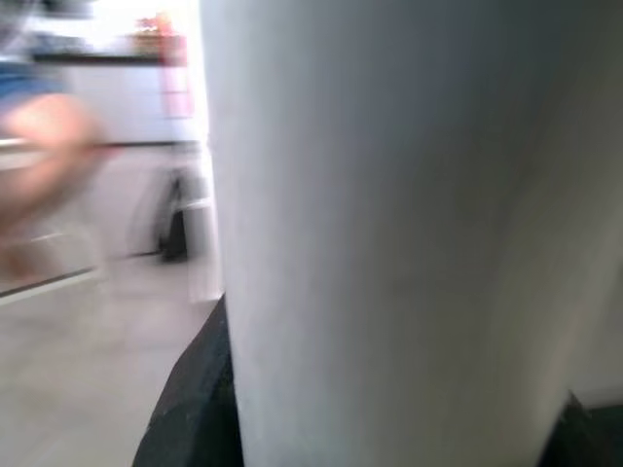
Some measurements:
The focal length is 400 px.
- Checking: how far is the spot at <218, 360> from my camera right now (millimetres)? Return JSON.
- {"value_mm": 63}
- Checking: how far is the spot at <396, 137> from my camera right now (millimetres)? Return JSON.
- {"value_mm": 38}
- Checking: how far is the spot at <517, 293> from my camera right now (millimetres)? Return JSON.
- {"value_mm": 43}
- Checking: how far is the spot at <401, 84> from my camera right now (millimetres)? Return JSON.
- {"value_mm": 37}
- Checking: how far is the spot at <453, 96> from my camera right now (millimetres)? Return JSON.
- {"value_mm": 37}
